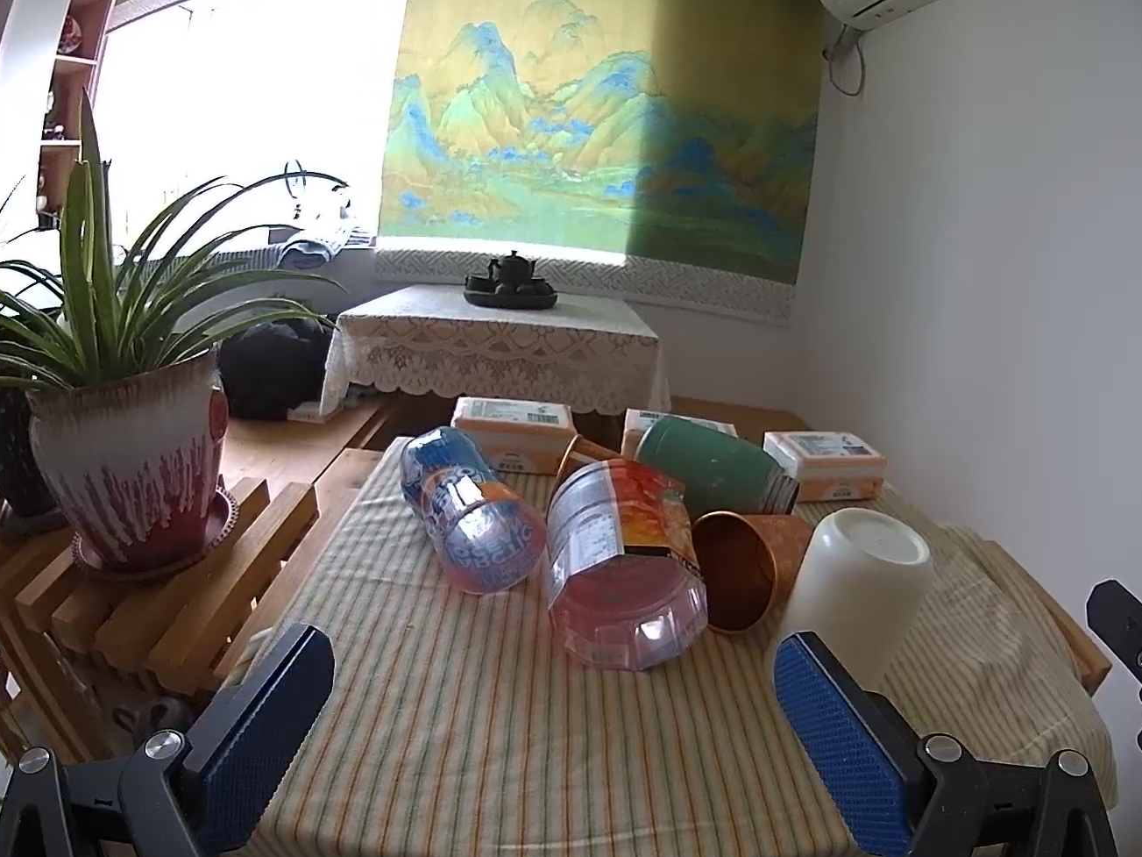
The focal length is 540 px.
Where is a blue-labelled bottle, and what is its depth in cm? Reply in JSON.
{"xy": [472, 513], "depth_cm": 31.3}
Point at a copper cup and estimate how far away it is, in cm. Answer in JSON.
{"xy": [745, 567], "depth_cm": 31.8}
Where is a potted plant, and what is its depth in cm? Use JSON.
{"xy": [131, 453], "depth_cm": 25.9}
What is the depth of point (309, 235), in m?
1.637
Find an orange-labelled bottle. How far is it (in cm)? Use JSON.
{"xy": [621, 567], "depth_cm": 25.5}
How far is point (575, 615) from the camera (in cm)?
27.3
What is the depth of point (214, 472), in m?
0.344
